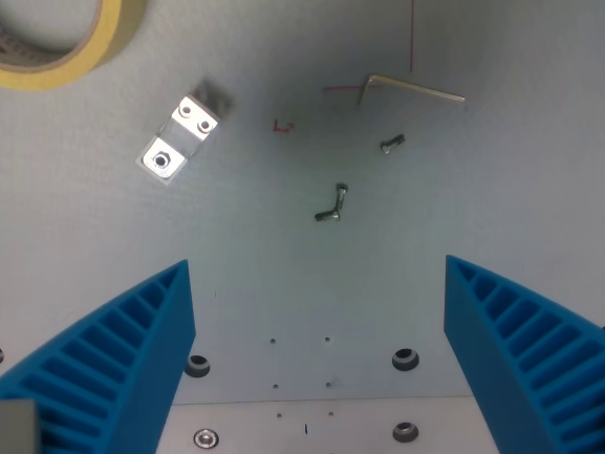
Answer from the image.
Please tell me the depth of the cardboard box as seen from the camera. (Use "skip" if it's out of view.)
skip
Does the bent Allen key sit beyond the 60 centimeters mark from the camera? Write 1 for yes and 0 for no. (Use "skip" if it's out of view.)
0
